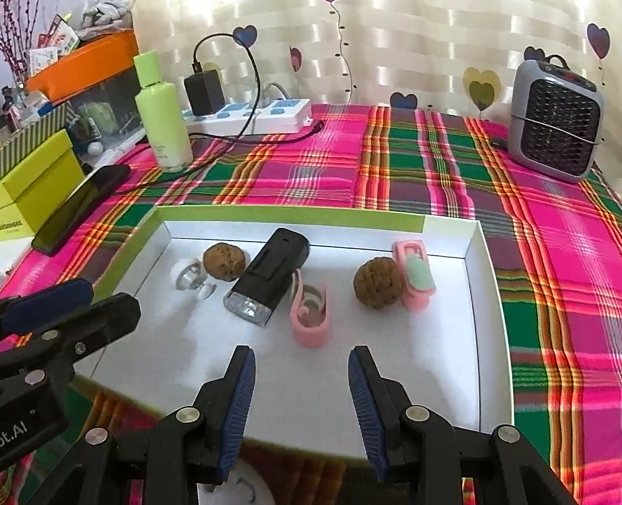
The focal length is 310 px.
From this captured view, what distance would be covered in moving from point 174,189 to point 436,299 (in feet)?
0.930

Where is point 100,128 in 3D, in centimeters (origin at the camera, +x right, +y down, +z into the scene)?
(-39.1, -24.3, 45.8)

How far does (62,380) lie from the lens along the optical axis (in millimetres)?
71

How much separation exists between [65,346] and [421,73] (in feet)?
1.743

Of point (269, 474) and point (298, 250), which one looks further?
point (298, 250)

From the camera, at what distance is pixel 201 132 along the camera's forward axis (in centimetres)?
41.0

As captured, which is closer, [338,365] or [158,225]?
[338,365]

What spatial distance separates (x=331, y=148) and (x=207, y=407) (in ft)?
1.039

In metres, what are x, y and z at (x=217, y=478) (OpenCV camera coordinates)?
(-0.023, 0.055, 0.060)

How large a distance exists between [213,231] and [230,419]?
182 millimetres

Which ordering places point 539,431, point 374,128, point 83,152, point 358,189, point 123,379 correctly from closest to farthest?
point 539,431, point 123,379, point 358,189, point 374,128, point 83,152

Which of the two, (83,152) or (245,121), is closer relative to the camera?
(245,121)

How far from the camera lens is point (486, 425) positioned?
11.8 centimetres

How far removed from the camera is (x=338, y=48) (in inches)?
16.49

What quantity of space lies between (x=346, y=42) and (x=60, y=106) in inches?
18.57

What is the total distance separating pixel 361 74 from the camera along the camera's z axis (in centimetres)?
44.1

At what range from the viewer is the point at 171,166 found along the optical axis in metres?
0.345

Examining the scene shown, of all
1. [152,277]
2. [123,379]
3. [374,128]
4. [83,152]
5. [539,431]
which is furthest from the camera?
[83,152]

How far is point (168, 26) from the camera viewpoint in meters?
0.428

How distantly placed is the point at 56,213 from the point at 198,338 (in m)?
0.318

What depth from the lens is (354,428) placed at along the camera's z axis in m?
0.136

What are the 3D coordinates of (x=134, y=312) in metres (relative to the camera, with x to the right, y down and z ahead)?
(-0.079, 0.026, 0.122)

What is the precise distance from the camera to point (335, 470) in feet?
0.397
